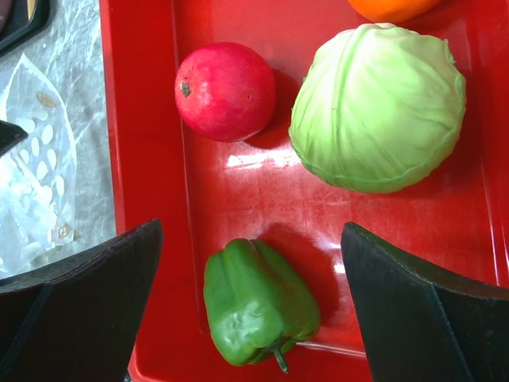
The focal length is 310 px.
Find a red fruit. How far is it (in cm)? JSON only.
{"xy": [225, 91], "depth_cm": 21.9}
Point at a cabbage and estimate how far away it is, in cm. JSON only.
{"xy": [378, 107], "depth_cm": 15.4}
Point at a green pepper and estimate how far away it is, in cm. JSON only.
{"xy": [258, 302], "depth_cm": 20.9}
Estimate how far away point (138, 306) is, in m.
0.12
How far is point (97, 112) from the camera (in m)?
0.41
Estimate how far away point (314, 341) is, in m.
0.26
